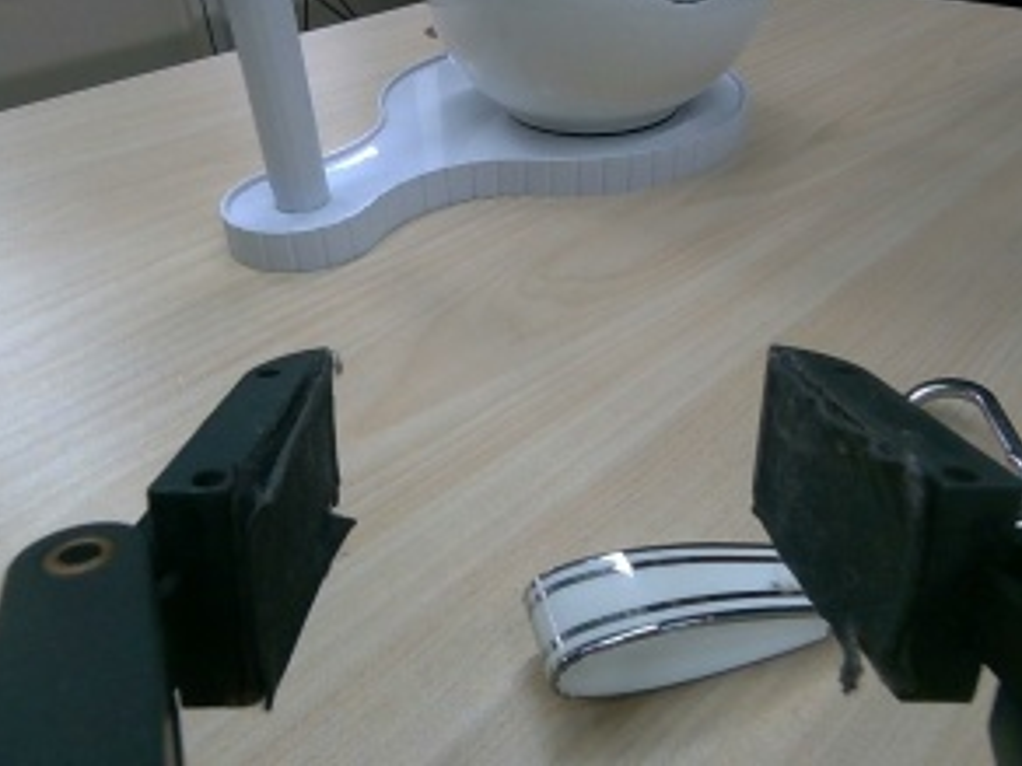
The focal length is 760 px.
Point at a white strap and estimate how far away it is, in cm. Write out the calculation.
Pixel: (666, 613)
Endpoints: (660, 546), (693, 679)
Size in the image = √((693 - 660)² + (679 - 546)²) = 137 px
Actual size ≈ 2.3 cm
Depth = focal length × actual size / size in the image = 760 × 2.3 / 137 = 12.8 cm
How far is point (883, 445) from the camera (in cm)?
7.3
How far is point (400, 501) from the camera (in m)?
0.17
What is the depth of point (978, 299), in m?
0.23
